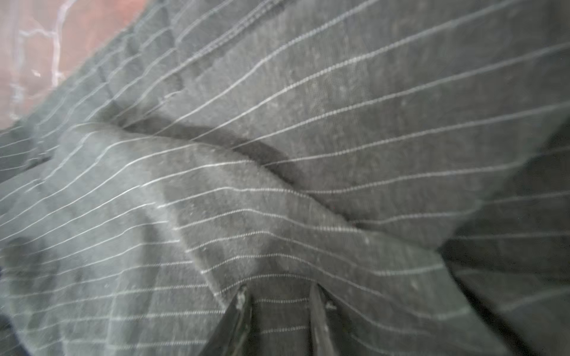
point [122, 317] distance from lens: 11.5 cm.
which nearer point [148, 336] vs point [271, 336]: Point [271, 336].
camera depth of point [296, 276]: 9.7 cm.
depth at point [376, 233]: 7.8 cm.
